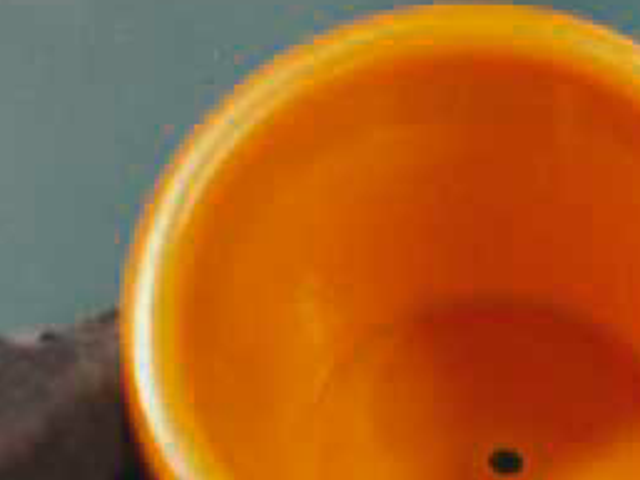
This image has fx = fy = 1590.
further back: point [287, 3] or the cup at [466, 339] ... Point [287, 3].
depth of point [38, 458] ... 11.9 centimeters.
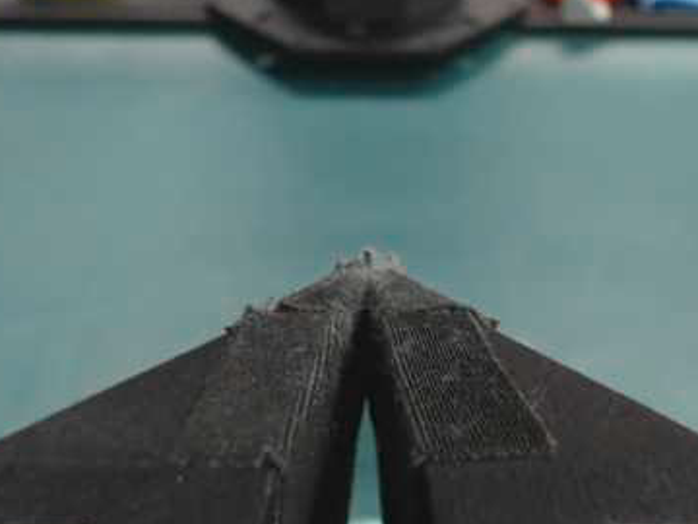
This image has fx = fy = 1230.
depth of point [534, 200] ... 68.7 centimeters.
